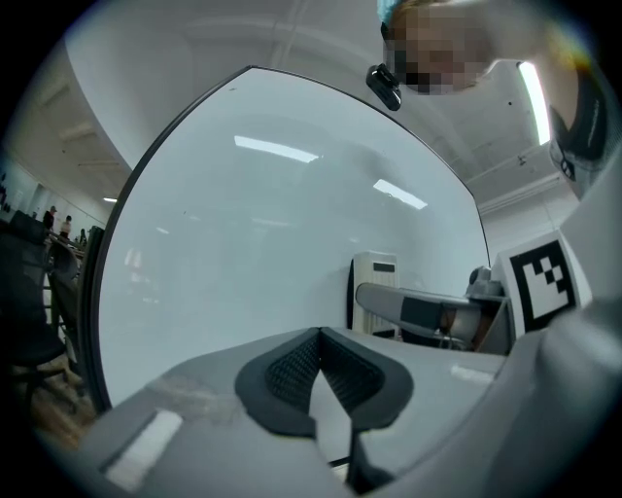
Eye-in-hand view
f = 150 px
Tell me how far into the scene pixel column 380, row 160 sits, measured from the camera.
11.5 inches.
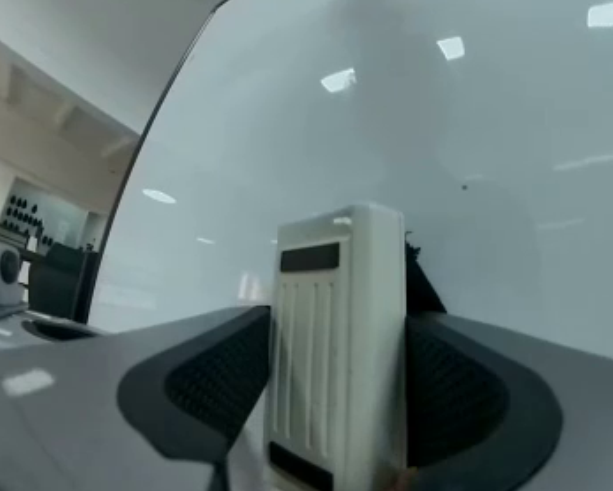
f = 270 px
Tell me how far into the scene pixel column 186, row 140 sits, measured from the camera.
12.5 inches.
